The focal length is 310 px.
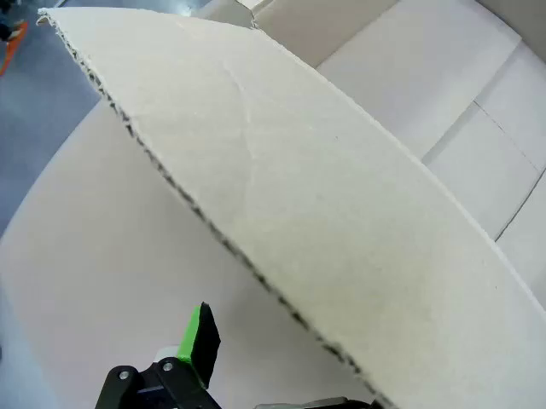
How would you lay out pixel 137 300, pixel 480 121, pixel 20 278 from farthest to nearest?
pixel 20 278 > pixel 137 300 > pixel 480 121

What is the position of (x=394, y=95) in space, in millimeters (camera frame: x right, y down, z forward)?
(107, -99, 241)

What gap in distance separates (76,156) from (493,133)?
43.5 centimetres

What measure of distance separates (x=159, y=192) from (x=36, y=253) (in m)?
0.210

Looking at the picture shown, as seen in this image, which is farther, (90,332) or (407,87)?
(90,332)

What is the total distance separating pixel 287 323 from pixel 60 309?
27.1 cm

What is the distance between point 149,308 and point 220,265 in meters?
0.086

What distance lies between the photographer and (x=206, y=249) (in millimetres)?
261

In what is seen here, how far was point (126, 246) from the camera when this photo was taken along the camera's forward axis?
0.279 metres

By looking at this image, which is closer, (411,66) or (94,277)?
(411,66)

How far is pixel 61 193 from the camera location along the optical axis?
0.308 meters

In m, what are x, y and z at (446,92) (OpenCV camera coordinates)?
(0.156, -0.104, 0.231)

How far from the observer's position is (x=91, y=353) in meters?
0.276

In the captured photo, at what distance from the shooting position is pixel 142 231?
0.906ft

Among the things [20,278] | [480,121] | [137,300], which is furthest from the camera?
[20,278]

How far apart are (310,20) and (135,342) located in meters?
0.327

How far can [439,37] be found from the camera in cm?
23.7

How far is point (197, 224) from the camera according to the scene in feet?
0.870

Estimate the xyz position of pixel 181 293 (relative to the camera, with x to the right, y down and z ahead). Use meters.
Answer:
(-0.080, 0.076, 0.261)

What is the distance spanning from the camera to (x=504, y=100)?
0.218 metres

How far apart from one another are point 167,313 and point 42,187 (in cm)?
24.0

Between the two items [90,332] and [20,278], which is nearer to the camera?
[90,332]

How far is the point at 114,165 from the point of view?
0.962 feet
